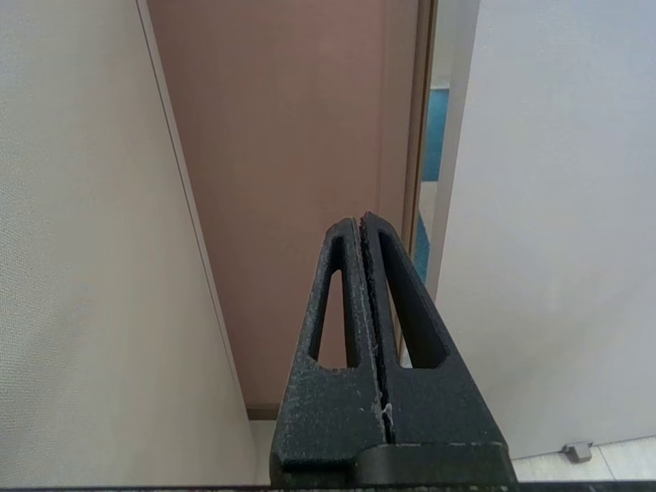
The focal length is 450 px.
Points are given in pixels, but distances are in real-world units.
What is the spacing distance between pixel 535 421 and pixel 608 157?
49.6cm

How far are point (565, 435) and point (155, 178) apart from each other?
32.10 inches

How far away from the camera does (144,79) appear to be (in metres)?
0.416

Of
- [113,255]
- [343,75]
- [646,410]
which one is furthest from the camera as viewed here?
[646,410]

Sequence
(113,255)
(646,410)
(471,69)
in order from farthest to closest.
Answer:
(646,410)
(471,69)
(113,255)

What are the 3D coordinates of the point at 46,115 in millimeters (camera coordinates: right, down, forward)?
(-164, -76, 256)

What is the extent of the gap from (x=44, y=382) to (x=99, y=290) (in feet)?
0.259

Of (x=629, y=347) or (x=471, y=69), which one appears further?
(x=629, y=347)

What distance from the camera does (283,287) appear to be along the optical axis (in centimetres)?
75.1

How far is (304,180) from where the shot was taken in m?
0.640

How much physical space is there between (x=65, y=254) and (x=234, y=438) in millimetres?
521

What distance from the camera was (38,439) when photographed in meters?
0.231

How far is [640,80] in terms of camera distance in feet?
1.416

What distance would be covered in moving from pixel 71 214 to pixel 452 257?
0.413 metres

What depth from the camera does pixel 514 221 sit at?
0.519 m

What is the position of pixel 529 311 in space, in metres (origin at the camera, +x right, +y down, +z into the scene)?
(0.272, 0.089, 0.606)

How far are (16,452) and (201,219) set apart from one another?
47.2 centimetres

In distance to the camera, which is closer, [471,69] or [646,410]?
[471,69]

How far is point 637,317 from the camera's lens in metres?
0.628

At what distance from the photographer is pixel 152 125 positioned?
0.429 metres

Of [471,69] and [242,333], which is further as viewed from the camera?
[242,333]

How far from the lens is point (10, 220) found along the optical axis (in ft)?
0.722

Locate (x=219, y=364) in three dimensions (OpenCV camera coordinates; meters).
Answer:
(-0.154, 0.169, 0.630)
